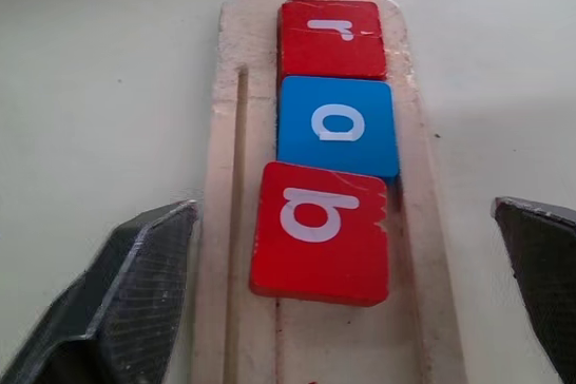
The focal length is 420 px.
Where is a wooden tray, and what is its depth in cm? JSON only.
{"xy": [383, 371], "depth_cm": 9.0}
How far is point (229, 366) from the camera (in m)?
0.089
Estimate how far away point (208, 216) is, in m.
0.105
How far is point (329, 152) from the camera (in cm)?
10.9
